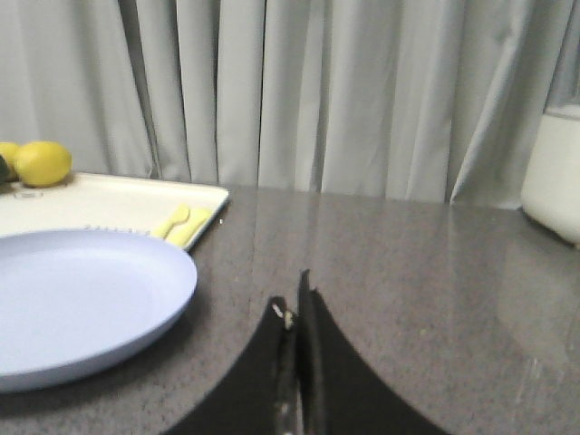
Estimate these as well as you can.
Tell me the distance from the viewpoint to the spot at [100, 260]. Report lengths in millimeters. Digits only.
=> 439
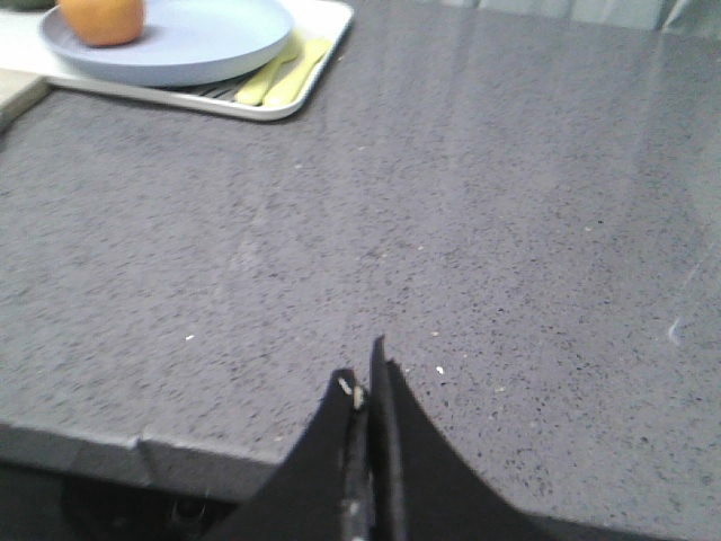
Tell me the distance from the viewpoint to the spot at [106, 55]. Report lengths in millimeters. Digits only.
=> 518
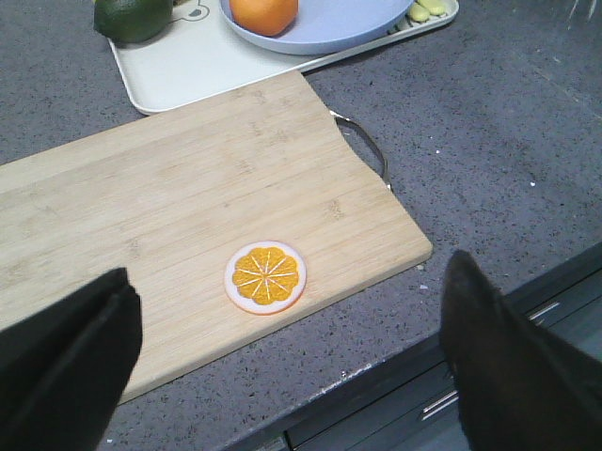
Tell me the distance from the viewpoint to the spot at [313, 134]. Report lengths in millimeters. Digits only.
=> 413
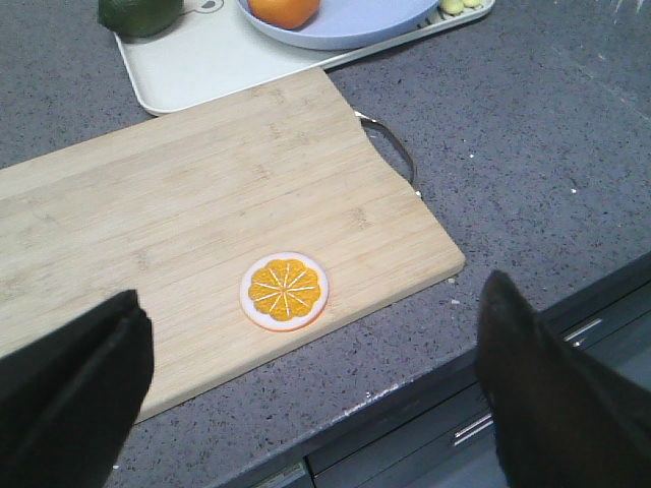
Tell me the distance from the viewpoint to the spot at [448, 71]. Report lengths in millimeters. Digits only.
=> 476
